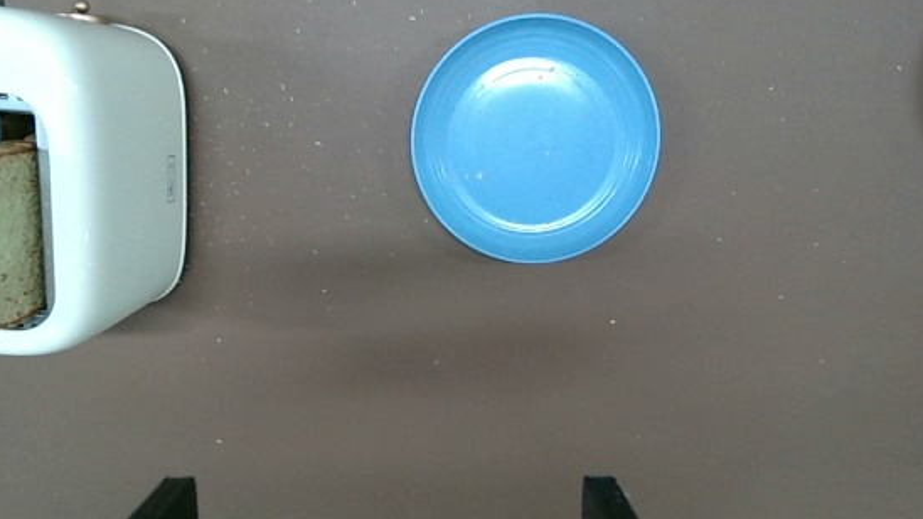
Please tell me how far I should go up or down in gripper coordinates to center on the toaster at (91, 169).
up 8.7 centimeters
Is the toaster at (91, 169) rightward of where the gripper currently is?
no
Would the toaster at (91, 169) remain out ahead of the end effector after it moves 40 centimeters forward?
no
